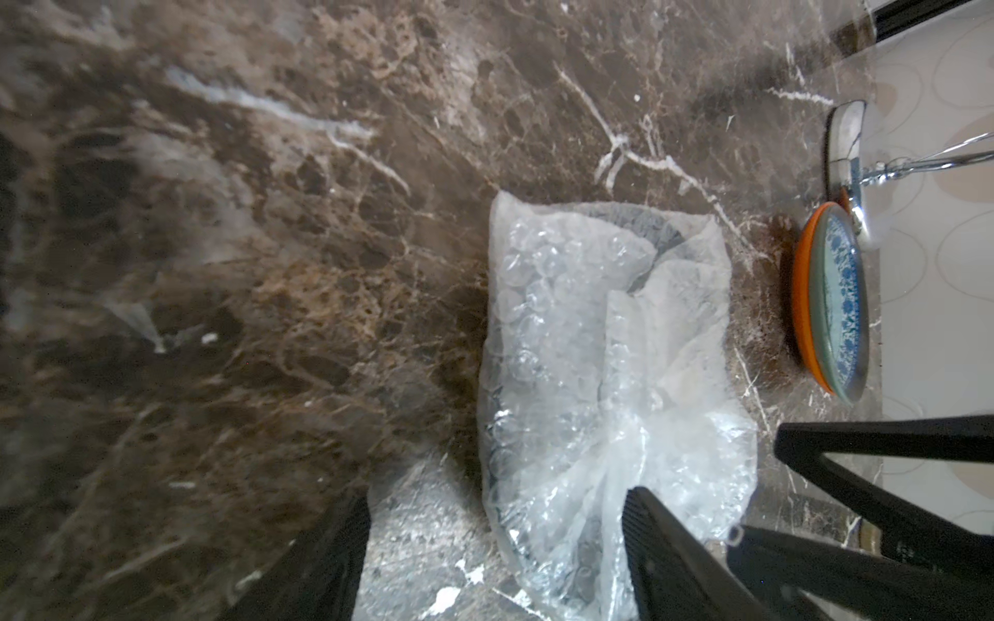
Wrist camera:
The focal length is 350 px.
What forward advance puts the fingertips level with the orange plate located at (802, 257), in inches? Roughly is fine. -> 7 inches
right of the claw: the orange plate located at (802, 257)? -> Yep
